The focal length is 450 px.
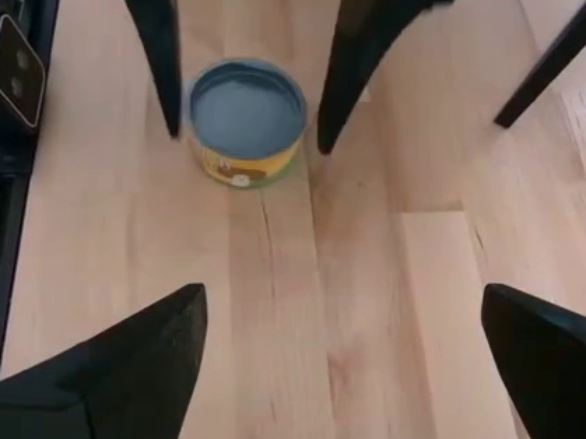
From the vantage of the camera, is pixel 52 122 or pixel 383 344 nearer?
pixel 383 344

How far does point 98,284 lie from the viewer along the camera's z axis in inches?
8.85

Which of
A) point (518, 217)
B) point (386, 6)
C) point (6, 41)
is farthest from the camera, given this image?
point (518, 217)

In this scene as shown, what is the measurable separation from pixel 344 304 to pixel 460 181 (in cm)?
11.0

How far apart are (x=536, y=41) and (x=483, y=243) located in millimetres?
182

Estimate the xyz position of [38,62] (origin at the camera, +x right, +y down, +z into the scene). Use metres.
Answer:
(-0.139, -0.086, 0.251)

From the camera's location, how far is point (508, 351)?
0.310ft

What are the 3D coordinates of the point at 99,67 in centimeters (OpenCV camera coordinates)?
(-11.6, -9.1, 27.7)

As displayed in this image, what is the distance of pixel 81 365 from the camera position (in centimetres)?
6.6

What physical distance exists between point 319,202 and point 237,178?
1.91 inches

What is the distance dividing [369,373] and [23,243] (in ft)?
0.603

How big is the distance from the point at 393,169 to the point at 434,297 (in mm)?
79

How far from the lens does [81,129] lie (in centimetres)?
25.9

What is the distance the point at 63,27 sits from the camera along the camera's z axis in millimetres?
286

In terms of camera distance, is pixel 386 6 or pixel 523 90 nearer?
pixel 386 6

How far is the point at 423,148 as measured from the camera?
0.283 metres

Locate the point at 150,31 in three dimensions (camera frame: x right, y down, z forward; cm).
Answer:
(-5.0, -6.6, 16.0)

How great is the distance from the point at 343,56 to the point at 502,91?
0.601ft

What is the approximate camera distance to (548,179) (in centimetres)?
28.7

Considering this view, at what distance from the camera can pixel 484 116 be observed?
0.300 metres

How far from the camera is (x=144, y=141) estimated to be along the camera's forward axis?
0.260 meters

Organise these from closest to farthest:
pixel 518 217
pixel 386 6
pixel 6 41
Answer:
pixel 386 6
pixel 6 41
pixel 518 217

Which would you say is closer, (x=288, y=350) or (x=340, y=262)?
(x=288, y=350)
